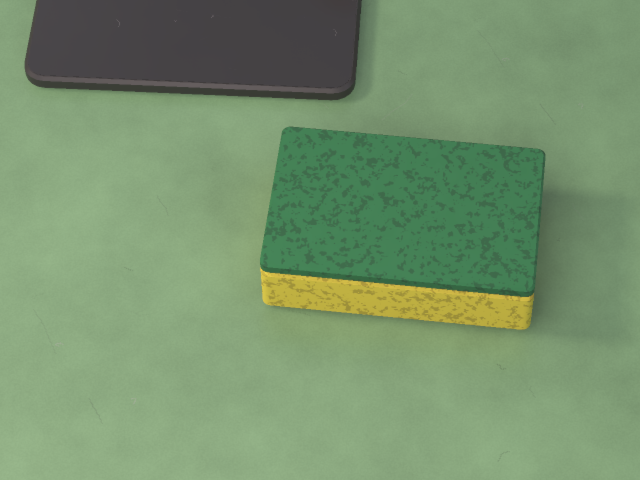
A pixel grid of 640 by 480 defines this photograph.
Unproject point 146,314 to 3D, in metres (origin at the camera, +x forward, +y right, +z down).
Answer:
(0.891, -0.074, 0.032)

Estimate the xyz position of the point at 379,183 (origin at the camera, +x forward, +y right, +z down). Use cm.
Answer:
(88.9, 2.5, -2.4)

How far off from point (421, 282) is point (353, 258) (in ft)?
0.099

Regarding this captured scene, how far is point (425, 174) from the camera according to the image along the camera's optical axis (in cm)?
89.1

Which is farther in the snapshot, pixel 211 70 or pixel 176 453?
pixel 211 70

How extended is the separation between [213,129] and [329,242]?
0.346 ft

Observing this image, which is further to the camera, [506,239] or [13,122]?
[13,122]

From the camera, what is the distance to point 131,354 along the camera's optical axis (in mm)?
880

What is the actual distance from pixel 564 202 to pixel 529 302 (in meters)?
0.074

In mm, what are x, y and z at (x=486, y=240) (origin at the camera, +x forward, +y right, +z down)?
(871, 70, 0)

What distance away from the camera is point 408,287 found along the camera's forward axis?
2.845 ft

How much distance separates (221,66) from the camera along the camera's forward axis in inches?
37.72

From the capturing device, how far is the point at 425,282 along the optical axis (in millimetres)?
861

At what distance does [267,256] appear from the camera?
86.8 cm

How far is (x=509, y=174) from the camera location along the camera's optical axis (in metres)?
0.891

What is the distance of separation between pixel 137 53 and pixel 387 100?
11.8 centimetres

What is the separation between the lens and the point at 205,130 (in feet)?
3.108

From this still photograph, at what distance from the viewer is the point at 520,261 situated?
865 millimetres

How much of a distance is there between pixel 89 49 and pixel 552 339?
257mm

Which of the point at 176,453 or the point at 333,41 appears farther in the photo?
the point at 333,41

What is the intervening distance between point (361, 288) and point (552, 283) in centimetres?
8.7
